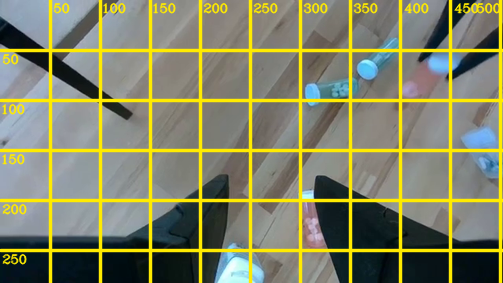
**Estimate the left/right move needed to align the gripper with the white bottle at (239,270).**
2.3 cm left.

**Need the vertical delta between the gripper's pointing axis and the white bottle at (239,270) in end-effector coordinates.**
12.8 cm down.

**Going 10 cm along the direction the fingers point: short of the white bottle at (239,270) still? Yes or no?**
No.

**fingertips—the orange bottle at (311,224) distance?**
21.4 cm.

